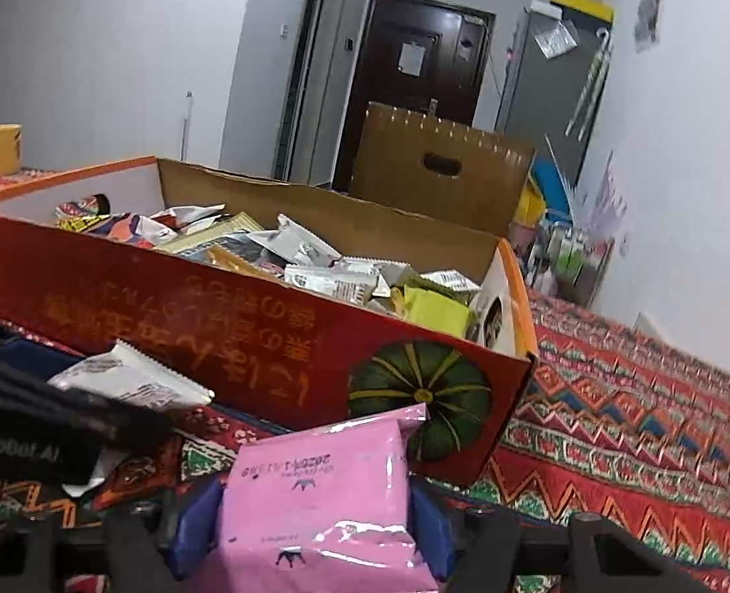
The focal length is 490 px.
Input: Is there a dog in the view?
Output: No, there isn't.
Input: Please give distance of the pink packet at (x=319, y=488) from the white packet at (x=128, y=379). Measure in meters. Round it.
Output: 0.11 m
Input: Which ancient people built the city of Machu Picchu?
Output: The Inca built Machu Picchu.
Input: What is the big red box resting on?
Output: A colourful patterned cloth
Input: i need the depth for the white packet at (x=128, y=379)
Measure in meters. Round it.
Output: 0.19 m
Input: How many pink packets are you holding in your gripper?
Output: You are holding one pink packet.
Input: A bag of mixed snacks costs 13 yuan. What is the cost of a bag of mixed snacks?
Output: 13 yuan
